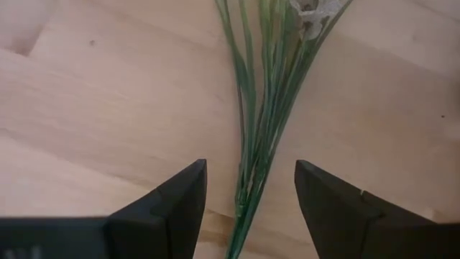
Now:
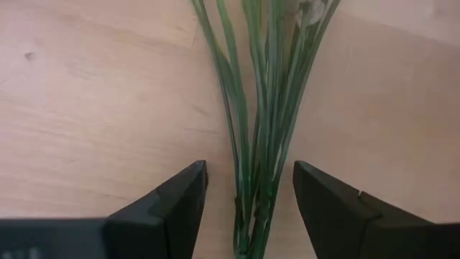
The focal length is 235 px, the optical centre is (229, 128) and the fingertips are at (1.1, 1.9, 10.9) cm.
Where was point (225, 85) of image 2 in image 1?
[239, 82]
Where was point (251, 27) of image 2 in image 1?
[264, 36]
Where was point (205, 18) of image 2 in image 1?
[229, 26]
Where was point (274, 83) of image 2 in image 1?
[277, 80]
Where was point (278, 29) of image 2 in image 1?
[284, 40]
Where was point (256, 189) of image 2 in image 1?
[256, 158]
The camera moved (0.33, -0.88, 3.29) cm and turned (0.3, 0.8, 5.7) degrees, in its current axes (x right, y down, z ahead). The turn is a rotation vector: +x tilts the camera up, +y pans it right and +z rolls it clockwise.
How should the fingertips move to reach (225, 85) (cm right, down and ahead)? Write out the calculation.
Same point in image 1: (239, 82)
Lens distortion: small
Corrected for the turn = (239, 82) rotated by (-0.3, -0.8, -5.7) degrees = (231, 83)
Shift in x = 231 - 225 = 6 px, too small to triangulate
Depth ≈ 11.8 cm
Right of the camera = (x - centre x) · depth / focal length = (225 - 229) · 11.8 / 235 = -0.2 cm
Down from the camera = (y - centre y) · depth / focal length = (85 - 128) · 11.8 / 235 = -2.2 cm
Offset = (right, down, depth) - fingertips = (-0.2, -2.2, 11.8) - (1.1, 1.9, 10.9) = (-1.3, -4.1, 0.9) cm
Would closing now pinch that exact spot? no
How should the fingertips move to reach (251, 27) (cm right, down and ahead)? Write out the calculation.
Same point in image 1: (264, 36)
Lens distortion: small
Corrected for the turn = (264, 36) rotated by (-0.3, -0.8, -5.7) degrees = (251, 35)
Shift in y = 35 - 27 = 8 px, too small to triangulate
Depth ≈ 12.0 cm
Right of the camera = (x - centre x) · depth / focal length = (251 - 229) · 12.0 / 235 = 1.1 cm
Down from the camera = (y - centre y) · depth / focal length = (27 - 128) · 12.0 / 235 = -5.2 cm
Offset = (right, down, depth) - fingertips = (1.1, -5.2, 12.0) - (1.1, 1.9, 10.9) = (0.0, -7.1, 1.1) cm
Would closing now pinch that exact spot? no
